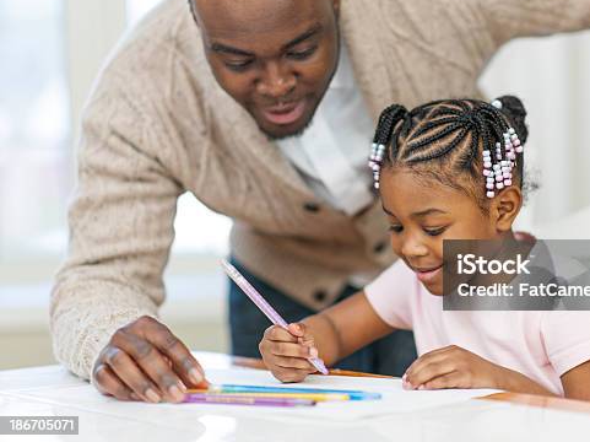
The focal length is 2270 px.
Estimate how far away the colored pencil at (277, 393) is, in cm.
213.1
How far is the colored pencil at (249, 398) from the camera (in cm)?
209.3
